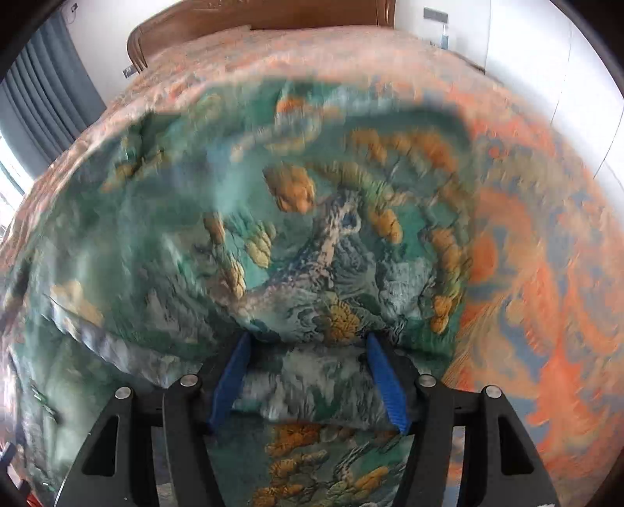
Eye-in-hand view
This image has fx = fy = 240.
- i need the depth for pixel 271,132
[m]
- 0.172 m
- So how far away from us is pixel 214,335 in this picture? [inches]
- 4.4 in
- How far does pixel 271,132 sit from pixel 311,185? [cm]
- 7.9 cm
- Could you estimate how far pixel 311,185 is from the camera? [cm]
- 13.6 cm
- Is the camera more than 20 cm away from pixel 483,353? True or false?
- false
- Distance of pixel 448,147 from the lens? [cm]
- 15.6 cm
